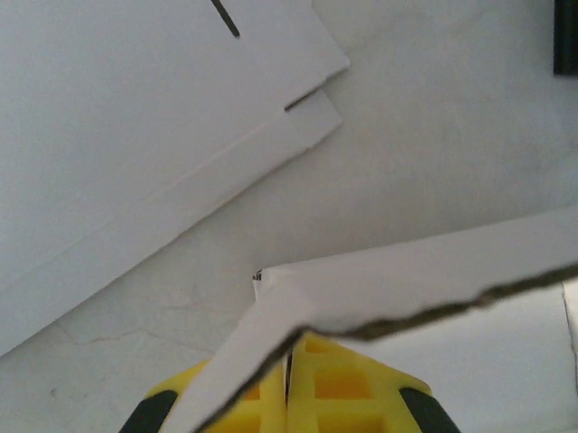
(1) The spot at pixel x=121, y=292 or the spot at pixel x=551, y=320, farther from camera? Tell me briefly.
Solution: Looks like the spot at pixel x=551, y=320.
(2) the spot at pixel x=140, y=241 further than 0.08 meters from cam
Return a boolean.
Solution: true
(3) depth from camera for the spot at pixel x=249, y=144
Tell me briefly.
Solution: That's 0.192 meters.
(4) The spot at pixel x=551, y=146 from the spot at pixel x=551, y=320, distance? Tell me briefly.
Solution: Estimated: 0.118 meters.
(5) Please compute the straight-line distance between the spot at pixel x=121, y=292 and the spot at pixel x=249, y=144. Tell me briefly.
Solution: Straight line: 0.108 meters.
